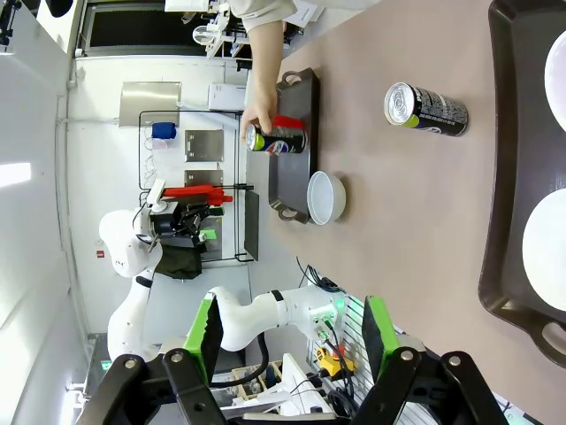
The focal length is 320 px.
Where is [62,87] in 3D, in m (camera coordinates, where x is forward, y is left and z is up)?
(3.130, 2.861, 1.681)

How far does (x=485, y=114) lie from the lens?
1.110ft

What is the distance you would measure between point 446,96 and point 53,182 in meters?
4.24

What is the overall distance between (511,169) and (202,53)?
14.431 feet

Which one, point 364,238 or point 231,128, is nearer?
point 364,238

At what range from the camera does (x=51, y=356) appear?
2.83 m

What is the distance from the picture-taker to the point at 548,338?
250 mm

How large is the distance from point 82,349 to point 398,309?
4.97 meters

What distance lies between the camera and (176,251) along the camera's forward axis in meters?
3.92

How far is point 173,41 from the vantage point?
12.042 ft

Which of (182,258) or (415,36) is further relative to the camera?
(182,258)

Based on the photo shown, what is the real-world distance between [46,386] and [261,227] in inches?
130.96

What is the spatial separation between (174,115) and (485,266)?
4239 millimetres

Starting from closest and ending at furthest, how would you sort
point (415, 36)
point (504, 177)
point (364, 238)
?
point (504, 177) < point (415, 36) < point (364, 238)

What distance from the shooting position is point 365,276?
0.61 metres

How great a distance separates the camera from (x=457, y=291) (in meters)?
0.40

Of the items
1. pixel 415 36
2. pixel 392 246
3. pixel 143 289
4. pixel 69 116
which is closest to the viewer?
pixel 415 36

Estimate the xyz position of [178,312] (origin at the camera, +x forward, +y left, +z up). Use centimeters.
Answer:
(442.0, 160.8, -136.2)

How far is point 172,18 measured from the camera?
3573 mm

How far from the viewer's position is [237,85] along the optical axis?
3.85 metres

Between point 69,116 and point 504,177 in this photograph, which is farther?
point 69,116

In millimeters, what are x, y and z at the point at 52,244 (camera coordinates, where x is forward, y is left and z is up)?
(3217, 2895, -312)

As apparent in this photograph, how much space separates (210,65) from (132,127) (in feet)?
4.40
